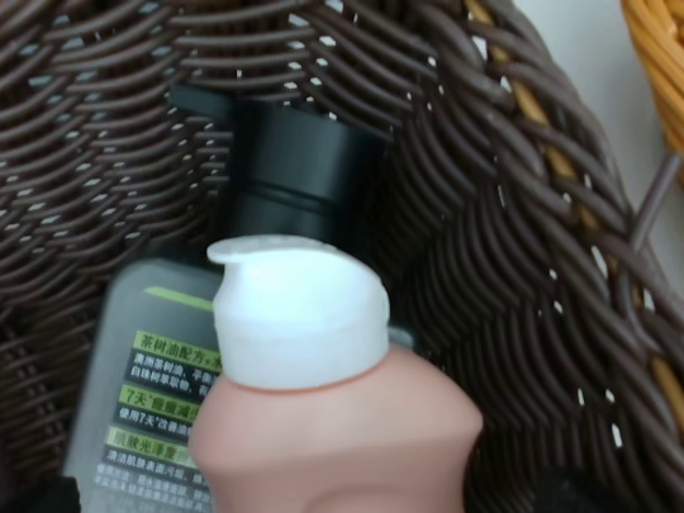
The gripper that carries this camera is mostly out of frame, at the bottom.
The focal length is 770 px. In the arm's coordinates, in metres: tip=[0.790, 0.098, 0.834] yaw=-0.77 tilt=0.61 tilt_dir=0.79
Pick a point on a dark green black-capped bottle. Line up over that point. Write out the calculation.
Dark green black-capped bottle: at (158, 419)
Spot straight below the gripper: (306, 495)
Offset right in the picture ≈ -0.027 m
Offset up in the picture ≈ 0.013 m
Picture right, in the arm's axes = (cos(yaw), sin(yaw)) = (cos(-0.77), sin(-0.77)) = (0.718, -0.696)
Picture up, in the arm's axes = (-sin(yaw), cos(yaw)) = (0.696, 0.718)
Move = offset right × picture right + offset up × picture up = -0.027 × (0.718, -0.696) + 0.013 × (0.696, 0.718) = (-0.010, 0.028) m
New position = tip + move = (0.790, 0.098) + (-0.010, 0.028) = (0.780, 0.126) m
Length of the move = √((-0.010)² + 0.028²) = 0.030 m
Lined up before moving (within 0.02 m)? 0.030 ≥ 0.02, so no
